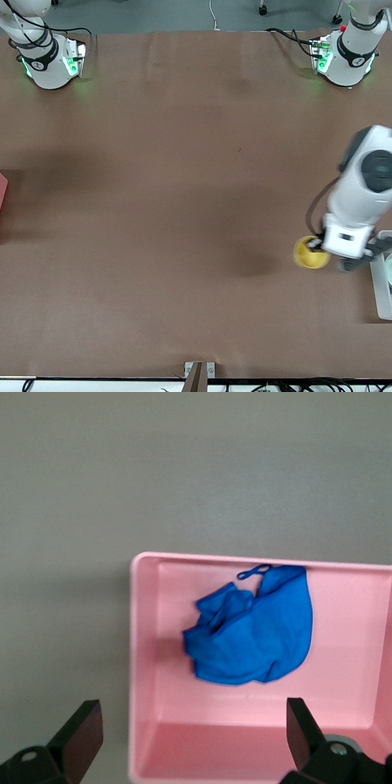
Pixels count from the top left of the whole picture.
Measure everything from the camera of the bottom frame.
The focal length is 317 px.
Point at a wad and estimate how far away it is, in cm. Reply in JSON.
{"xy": [254, 628], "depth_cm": 37.3}
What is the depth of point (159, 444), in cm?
37.4
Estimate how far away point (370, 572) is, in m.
0.401
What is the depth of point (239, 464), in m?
0.381
